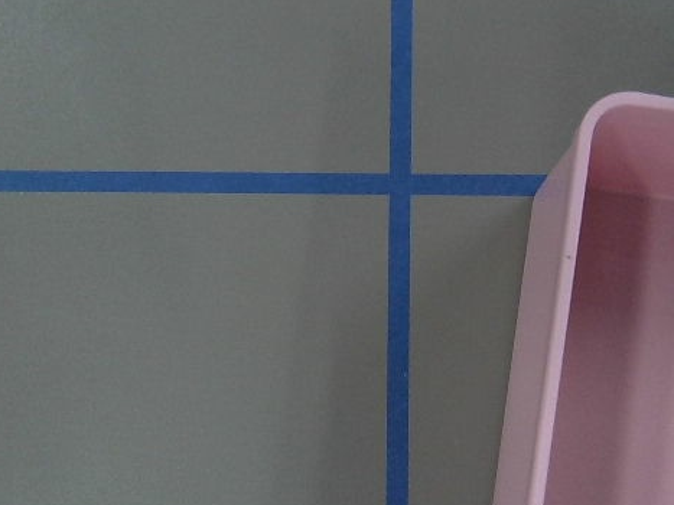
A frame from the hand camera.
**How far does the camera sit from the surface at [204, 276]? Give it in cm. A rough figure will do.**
32 cm or so.

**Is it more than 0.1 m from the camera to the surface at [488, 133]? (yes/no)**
yes

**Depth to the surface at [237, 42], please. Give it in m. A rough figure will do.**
It's 0.32 m away.

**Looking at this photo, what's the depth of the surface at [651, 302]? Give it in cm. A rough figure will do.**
Its depth is about 30 cm.

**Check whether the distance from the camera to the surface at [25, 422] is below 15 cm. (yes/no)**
no

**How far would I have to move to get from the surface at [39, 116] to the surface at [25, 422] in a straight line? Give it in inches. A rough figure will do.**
I get 6 in.

